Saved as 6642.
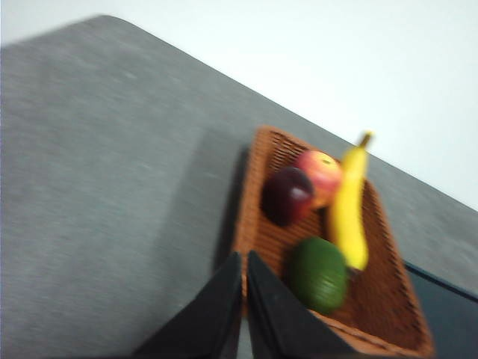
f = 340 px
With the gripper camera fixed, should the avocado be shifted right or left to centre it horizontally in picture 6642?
left
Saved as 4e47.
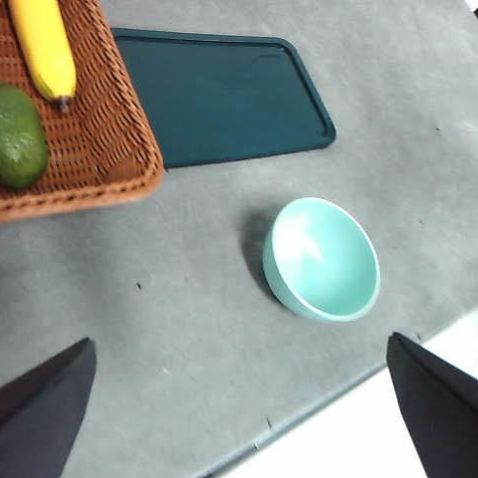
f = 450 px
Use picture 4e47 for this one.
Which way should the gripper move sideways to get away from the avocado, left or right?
right
